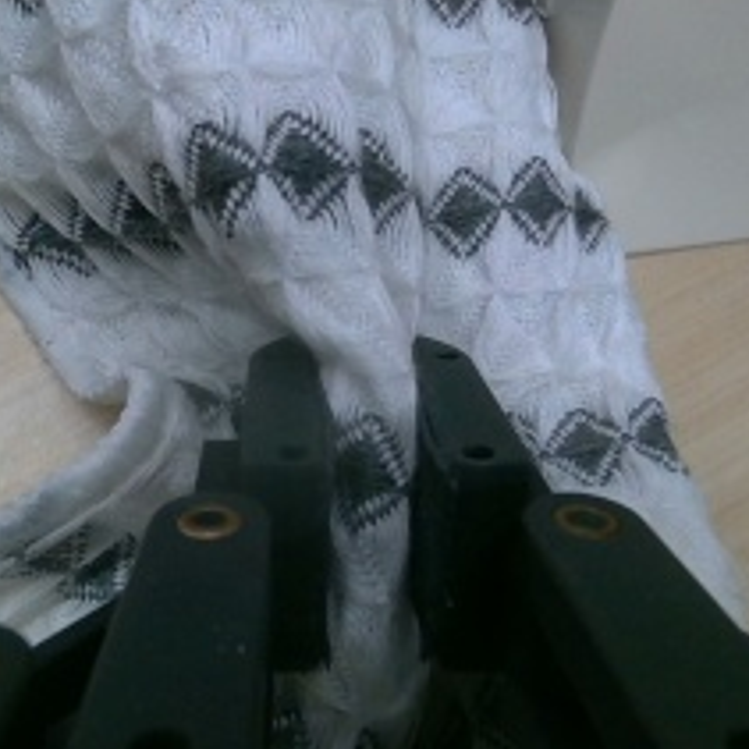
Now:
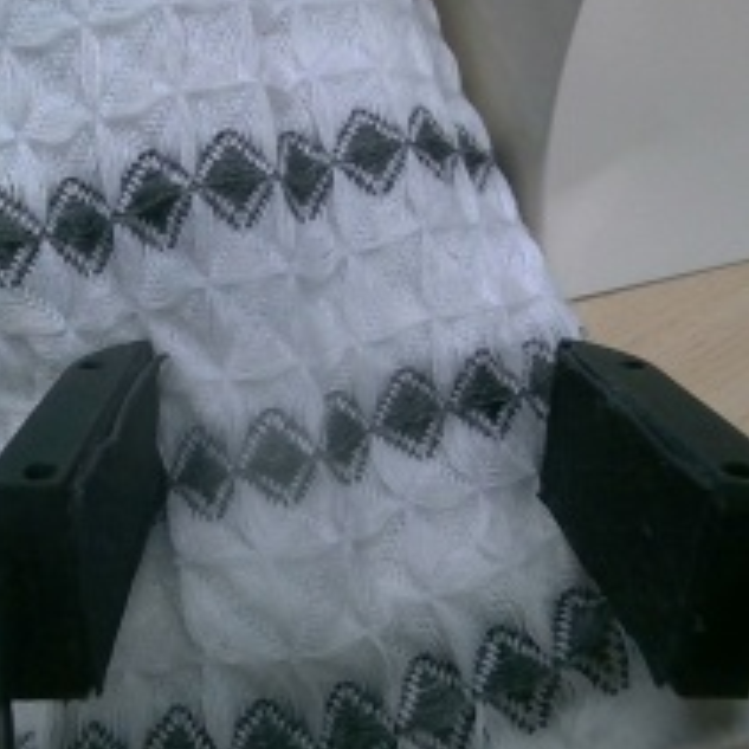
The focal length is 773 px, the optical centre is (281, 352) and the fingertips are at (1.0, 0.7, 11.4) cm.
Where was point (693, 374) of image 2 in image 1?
[731, 329]
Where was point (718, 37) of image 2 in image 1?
[746, 25]
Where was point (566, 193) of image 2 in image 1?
[596, 154]
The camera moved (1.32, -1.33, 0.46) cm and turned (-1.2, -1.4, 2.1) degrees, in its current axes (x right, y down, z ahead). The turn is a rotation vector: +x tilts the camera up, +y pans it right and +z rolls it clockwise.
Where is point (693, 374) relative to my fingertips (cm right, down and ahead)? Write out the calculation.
In image 1: (731, 329)
Lens distortion: small
With the camera's turn undone = (731, 329) rotated by (1.2, 1.4, -2.1) degrees = (756, 295)
Disparity in y = 295 - 374 = -79 px
Pixels from centre = 295 - 352 = -57 px
Depth = (focal length * move down - pixels from centre * move ahead) / disparity = (773 * (-1.33) - (-57) * 0.46) / (-79) = (-1028.09 - (-26.22)) / (-79) = -1001.87 / (-79) = 12.7 cm
Right of the camera = (x - centre x) * depth / focal length = (693 - 281) * 12.7 / 773 = 6.8 cm
Down from the camera = (y - centre y) * depth / focal length = (374 - 352) * 12.7 / 773 = 0.4 cm
Offset = (right, down, depth) - fingertips = (6.8, 0.4, 12.7) - (1.0, 0.7, 11.4) = (5.8, -0.3, 1.3) cm
Between the fingers? no
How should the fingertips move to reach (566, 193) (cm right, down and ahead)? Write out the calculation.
In image 1: (596, 154)
Lens distortion: small
With the camera's turn undone = (596, 154) rotated by (1.2, 1.4, -2.1) degrees = (612, 123)
Disparity in y = 123 - 193 = -70 px
Pixels from centre = 123 - 352 = -229 px
Depth = (focal length * move down - pixels from centre * move ahead) / disparity = (773 * (-1.33) - (-229) * 0.46) / (-70) = (-1028.09 - (-105.34)) / (-70) = -922.75 / (-70) = 13.2 cm
Right of the camera = (x - centre x) * depth / focal length = (566 - 281) * 13.2 / 773 = 4.9 cm
Down from the camera = (y - centre y) * depth / focal length = (193 - 352) * 13.2 / 773 = -2.7 cm
Offset = (right, down, depth) - fingertips = (4.9, -2.7, 13.2) - (1.0, 0.7, 11.4) = (3.9, -3.4, 1.8) cm
Between the fingers? no
